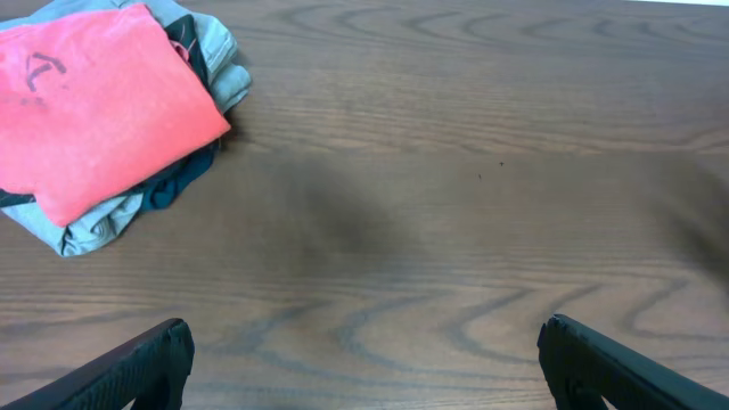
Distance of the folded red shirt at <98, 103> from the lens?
The camera is 31.1 centimetres from the folded red shirt at <98, 103>.
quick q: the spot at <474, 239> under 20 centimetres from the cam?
no
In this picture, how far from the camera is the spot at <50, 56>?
About 33.7 centimetres from the camera.
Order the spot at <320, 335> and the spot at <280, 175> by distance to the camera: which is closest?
the spot at <320, 335>
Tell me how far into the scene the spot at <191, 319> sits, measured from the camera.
Estimated at 35.0 centimetres.
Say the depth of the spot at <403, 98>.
50.6 centimetres from the camera.
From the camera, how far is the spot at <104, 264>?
Maybe 36.3 centimetres.
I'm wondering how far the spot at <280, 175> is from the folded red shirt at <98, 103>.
My estimate is 18.3 centimetres.
